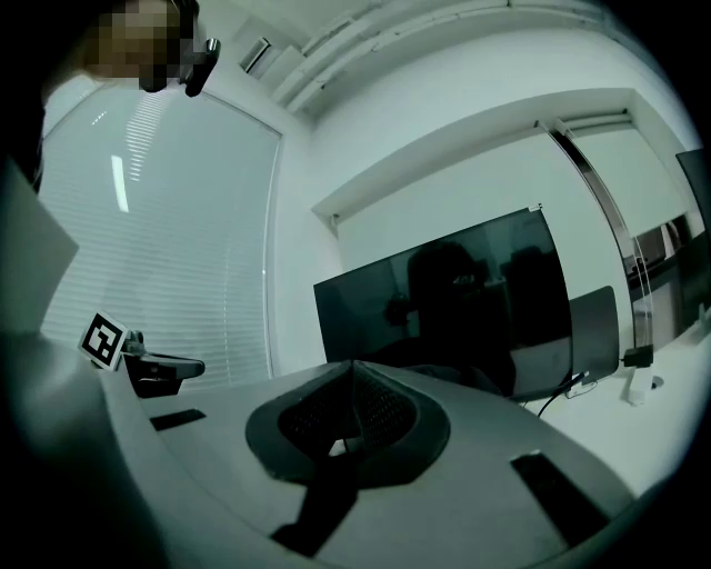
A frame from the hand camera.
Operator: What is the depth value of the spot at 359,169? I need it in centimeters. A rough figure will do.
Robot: 80
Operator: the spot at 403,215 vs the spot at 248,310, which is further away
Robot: spot at 403,215
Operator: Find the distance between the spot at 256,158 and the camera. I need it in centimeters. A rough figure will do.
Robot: 76
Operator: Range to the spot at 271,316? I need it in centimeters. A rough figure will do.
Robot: 64
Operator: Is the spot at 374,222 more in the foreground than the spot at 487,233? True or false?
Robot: False.
